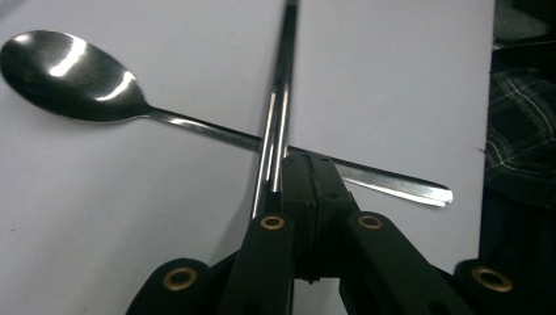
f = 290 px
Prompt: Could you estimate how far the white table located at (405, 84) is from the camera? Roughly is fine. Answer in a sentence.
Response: The depth is 14cm.

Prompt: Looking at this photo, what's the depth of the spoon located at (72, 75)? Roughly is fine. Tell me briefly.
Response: 11cm or so.

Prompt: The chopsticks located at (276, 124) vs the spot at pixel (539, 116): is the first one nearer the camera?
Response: yes

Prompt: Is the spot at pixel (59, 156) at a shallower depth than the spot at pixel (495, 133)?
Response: yes

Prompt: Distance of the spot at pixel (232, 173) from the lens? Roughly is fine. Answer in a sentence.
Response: The camera is 12cm from the spot at pixel (232, 173).

